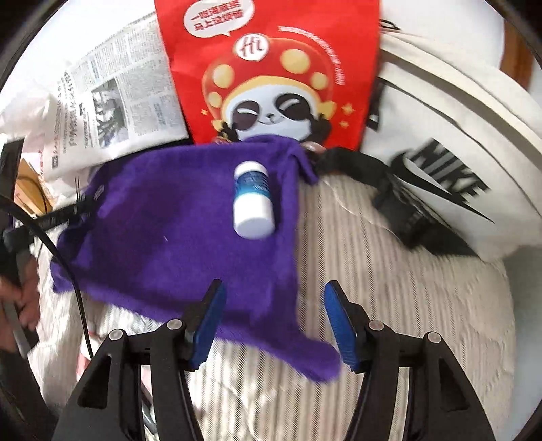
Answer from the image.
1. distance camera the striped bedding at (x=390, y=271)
18.1 centimetres
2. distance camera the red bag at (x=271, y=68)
16.8 centimetres
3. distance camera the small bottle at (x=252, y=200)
18.6 centimetres
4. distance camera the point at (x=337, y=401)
12.1 centimetres
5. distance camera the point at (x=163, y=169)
26.1 centimetres
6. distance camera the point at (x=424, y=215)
16.4 centimetres
